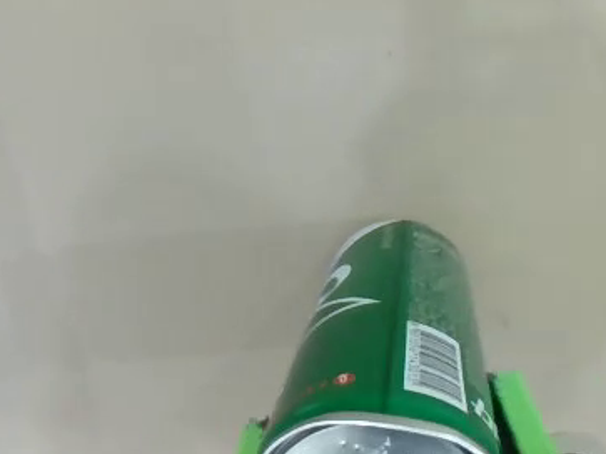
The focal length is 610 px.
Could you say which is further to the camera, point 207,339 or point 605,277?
point 207,339

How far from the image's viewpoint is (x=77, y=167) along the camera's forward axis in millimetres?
244

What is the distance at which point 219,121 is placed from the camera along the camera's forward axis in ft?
0.751

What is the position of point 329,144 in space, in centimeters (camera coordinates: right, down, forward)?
(1.0, -3.1, 22.6)

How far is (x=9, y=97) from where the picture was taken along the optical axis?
238 mm

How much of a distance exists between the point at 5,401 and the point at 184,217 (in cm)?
16.2

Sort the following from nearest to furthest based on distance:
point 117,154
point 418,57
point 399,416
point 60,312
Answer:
point 399,416, point 418,57, point 117,154, point 60,312

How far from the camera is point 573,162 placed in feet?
0.700

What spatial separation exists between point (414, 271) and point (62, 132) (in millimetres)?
159

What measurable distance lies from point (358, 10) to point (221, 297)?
12.9 cm

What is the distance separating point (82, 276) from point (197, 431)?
9.3cm

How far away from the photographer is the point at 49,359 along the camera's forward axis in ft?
0.923

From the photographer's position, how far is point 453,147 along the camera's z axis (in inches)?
8.62

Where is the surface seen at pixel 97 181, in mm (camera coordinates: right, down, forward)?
(-86, -19, 245)

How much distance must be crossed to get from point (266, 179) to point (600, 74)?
0.134 meters

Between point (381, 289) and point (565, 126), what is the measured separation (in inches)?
4.26

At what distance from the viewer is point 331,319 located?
14.5 centimetres

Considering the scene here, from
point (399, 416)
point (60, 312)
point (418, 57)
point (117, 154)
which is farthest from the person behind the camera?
point (60, 312)

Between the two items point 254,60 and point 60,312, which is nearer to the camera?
point 254,60

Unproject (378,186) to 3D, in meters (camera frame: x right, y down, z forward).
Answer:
(0.028, -0.016, 0.228)

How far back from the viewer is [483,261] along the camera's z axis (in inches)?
9.13

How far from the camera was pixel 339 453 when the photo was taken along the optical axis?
99 millimetres
